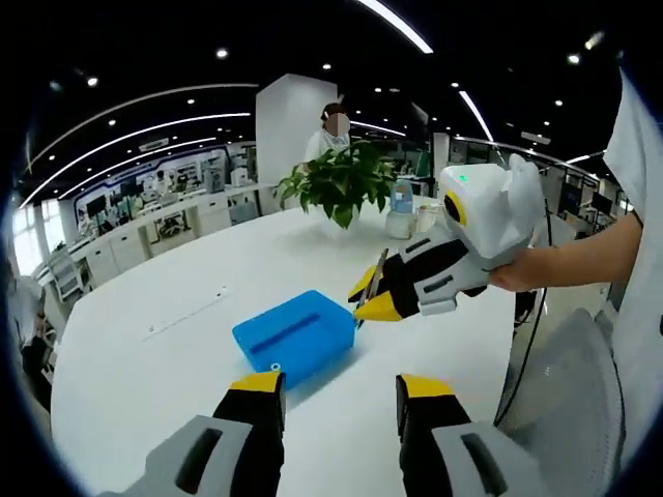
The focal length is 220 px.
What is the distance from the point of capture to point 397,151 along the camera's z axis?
4703mm

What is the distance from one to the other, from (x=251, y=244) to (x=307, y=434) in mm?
666

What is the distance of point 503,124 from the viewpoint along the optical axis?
10.178 feet

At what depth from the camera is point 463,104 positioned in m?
2.90

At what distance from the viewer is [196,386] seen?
0.25m

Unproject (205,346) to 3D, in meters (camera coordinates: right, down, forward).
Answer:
(-0.252, 0.144, 0.323)

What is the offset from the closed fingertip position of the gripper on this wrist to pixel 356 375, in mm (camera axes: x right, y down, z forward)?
(16, 98, 174)

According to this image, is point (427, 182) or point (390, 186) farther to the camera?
point (427, 182)

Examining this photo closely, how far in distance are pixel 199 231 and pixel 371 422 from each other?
2.74m

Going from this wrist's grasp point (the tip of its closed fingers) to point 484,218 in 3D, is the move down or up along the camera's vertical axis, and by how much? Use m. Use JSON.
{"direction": "up", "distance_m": 0.090}

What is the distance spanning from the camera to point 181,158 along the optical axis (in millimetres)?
3684

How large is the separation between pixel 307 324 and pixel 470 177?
34.4 centimetres

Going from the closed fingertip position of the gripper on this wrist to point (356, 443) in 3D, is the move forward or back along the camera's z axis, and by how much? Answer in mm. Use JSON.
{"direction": "forward", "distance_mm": 80}

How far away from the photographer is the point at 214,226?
2.19 m

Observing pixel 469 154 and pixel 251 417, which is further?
pixel 469 154

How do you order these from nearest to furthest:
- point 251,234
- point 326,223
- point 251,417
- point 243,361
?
point 251,417 < point 243,361 < point 326,223 < point 251,234

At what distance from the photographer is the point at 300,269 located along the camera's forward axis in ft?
1.87

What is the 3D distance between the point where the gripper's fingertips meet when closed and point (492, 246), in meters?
0.12

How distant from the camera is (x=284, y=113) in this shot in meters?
2.36

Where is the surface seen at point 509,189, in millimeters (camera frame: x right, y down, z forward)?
(105, -49, 103)

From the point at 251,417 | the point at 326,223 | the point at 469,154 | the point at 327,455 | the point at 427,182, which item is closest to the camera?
the point at 251,417

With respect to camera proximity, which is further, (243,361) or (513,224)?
(243,361)

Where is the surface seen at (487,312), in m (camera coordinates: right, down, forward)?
(0.307, 0.096, 0.388)

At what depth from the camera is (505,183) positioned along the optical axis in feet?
0.35

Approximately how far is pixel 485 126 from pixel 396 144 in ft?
7.55

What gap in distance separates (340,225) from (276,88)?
9.822 ft

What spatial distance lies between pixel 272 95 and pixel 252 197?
69.77 inches
